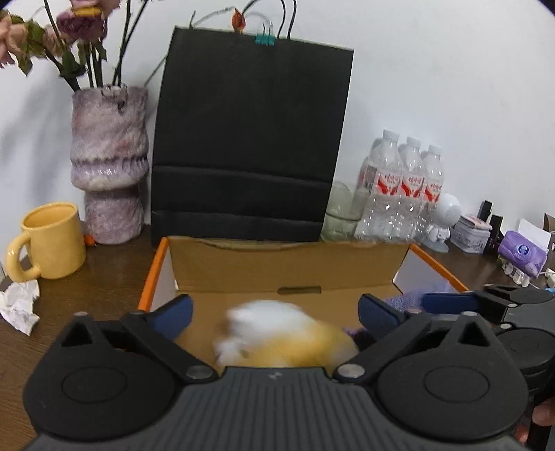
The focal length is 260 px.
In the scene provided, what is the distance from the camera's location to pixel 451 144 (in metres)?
0.496

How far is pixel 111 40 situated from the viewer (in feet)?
0.976

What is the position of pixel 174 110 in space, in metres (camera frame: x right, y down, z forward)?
(-0.132, -0.161, 0.291)

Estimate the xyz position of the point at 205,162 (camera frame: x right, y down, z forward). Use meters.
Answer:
(-0.095, -0.095, 0.329)

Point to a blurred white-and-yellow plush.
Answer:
(278, 337)

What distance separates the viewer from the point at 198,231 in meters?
0.364

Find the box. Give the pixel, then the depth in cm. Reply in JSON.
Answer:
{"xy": [288, 267], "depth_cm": 30.9}

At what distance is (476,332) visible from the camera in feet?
0.225

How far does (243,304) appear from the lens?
0.927 ft

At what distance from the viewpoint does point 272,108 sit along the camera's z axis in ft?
1.034

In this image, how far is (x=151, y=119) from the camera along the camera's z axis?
1.198ft

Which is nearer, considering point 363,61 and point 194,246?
point 194,246

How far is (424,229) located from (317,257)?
38.0 centimetres

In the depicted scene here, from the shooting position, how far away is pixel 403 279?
0.348 m

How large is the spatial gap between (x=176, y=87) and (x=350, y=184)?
370mm

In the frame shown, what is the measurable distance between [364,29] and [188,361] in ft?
1.830

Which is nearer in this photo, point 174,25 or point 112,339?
point 112,339

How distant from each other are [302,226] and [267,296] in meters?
0.127

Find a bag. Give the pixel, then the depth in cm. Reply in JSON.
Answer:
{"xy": [250, 139], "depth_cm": 32.8}

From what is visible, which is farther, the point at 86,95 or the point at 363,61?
the point at 363,61
